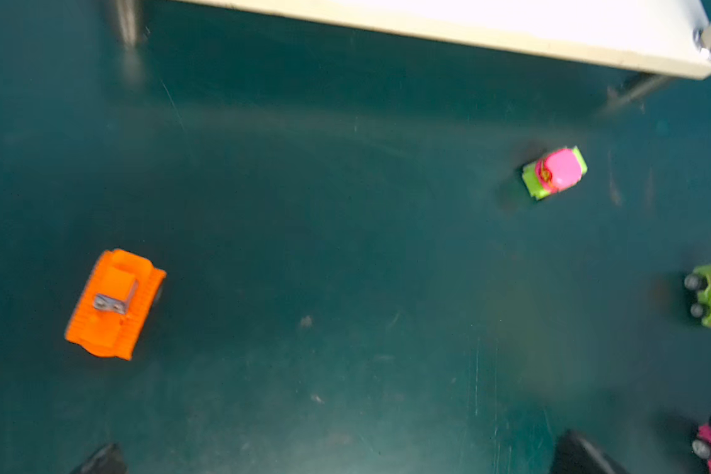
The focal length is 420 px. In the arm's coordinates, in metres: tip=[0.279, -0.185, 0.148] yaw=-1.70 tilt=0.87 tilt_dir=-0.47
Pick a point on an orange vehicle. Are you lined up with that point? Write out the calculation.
Orange vehicle: pixel (121, 291)
Going straight down, the gripper lands at: (232, 413)
Gap right in the picture ~ -0.056 m
Gap up in the picture ~ 0.049 m
Picture right, in the arm's axes = (cos(yaw), sin(yaw)) = (cos(-1.70), sin(-1.70)) = (-0.129, -0.992)
Picture up, in the arm's axes = (-sin(yaw), cos(yaw)) = (0.992, -0.129)
Move = gap right * picture right + gap up * picture up = -0.056 * (-0.129, -0.992) + 0.049 * (0.992, -0.129) = (0.056, 0.049) m
Goal = tip + move = (0.279, -0.185) + (0.056, 0.049) = (0.335, -0.136) m
Distance to move = sqrt(0.056**2 + 0.049**2) = 0.074 m
Lined up (within 0.02 m)? 0.074 >= 0.02, so no
